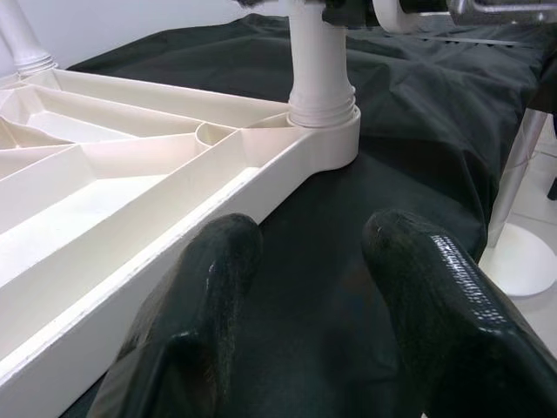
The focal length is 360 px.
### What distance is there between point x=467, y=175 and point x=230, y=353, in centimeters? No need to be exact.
I get 21 cm.

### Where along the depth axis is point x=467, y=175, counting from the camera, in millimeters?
It's roughly 226 mm from the lens.

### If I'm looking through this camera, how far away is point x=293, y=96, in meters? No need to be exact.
It's 0.24 m away.

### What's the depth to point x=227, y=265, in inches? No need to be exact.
The depth is 3 in.

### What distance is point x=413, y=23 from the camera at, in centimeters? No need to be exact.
18 cm from the camera.

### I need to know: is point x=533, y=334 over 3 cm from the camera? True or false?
true

